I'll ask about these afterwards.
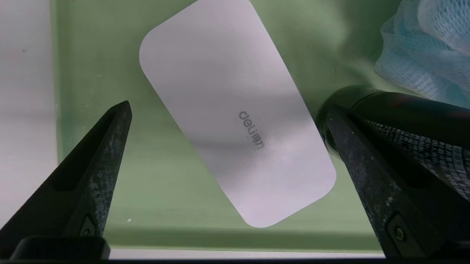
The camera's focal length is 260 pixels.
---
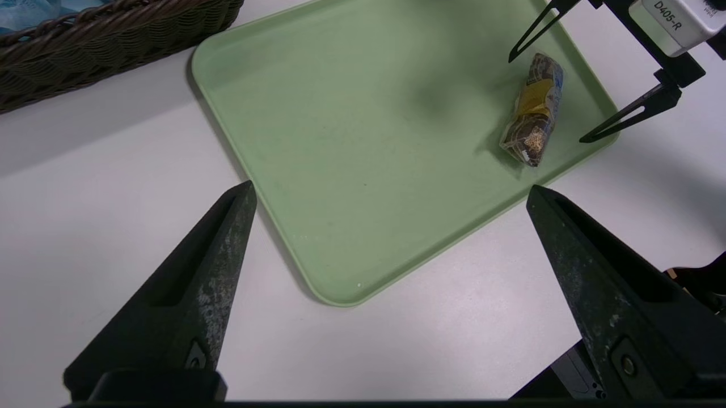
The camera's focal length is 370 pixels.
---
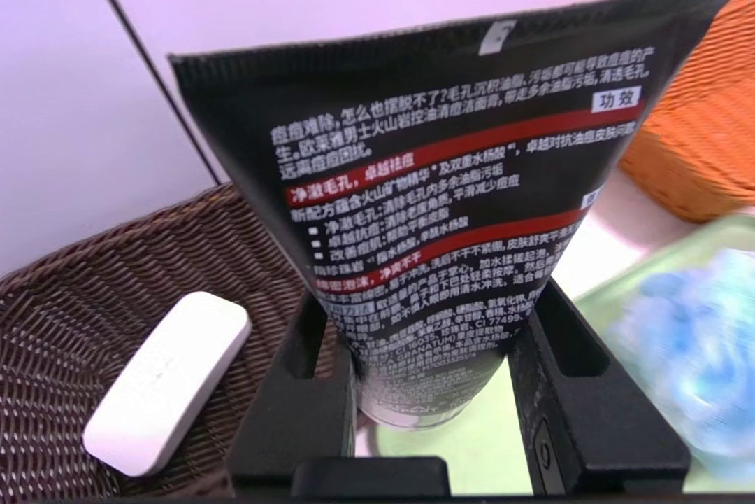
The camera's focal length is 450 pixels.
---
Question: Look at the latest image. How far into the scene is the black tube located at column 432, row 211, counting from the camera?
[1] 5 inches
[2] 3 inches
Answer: [2]

